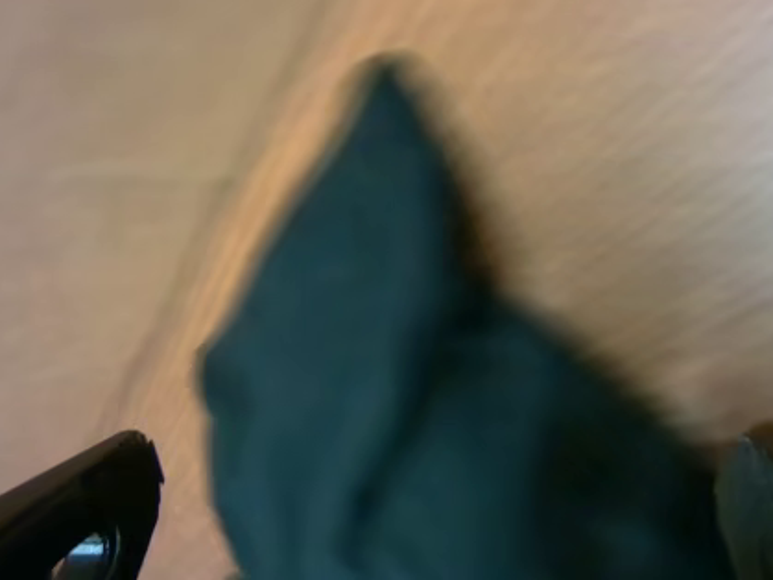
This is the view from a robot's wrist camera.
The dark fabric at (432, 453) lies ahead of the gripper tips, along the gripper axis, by 1.4in.
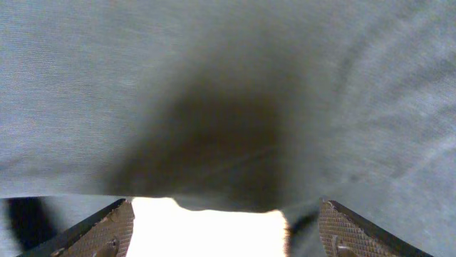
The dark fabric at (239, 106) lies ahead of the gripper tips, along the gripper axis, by 2.0in.
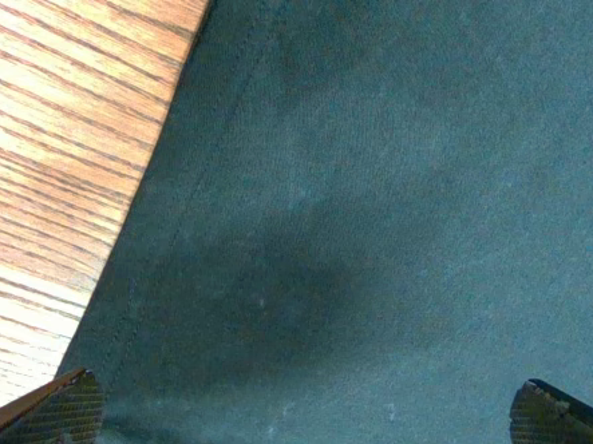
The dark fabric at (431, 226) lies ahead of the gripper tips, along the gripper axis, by 3.2in.
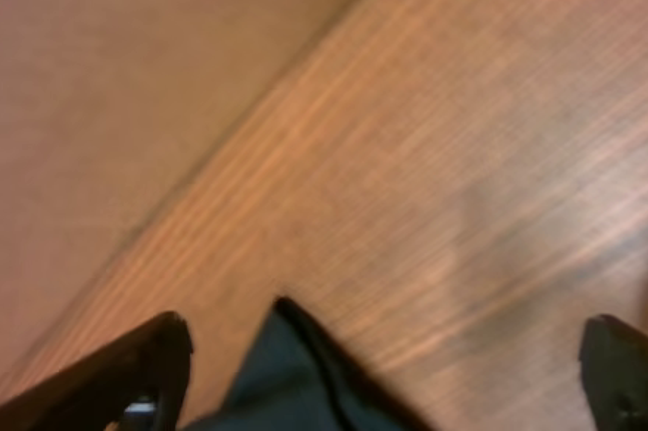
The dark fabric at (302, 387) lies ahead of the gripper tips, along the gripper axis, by 3.9in.
